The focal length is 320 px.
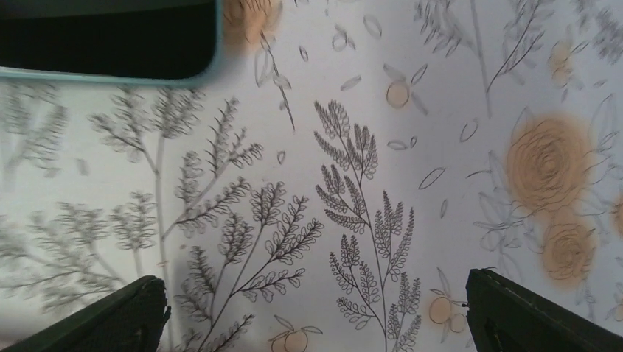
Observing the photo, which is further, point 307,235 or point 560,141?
point 560,141

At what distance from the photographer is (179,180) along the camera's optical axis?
102mm

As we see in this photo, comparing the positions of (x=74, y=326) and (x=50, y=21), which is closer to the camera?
(x=74, y=326)

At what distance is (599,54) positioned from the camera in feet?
0.448

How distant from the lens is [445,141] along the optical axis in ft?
0.403

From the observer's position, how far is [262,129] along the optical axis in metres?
0.107

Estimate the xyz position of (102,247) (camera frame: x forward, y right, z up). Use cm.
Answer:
(9.8, -6.6, -2.2)

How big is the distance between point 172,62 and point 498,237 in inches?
5.47

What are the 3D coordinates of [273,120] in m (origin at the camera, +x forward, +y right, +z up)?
(0.107, -0.013, 0.019)

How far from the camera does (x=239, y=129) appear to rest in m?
0.105

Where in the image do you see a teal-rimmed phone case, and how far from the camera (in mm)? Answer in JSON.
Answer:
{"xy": [109, 72], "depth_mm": 88}

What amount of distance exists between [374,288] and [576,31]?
0.450 ft

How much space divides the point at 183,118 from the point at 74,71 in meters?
0.030

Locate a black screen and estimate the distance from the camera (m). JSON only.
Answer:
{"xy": [109, 36], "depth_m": 0.087}

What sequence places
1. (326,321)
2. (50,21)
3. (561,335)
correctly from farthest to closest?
(326,321)
(50,21)
(561,335)

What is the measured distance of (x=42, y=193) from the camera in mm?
93

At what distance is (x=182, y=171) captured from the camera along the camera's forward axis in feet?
0.334

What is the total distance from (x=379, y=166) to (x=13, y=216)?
116 mm

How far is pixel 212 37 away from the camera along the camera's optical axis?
9.2cm
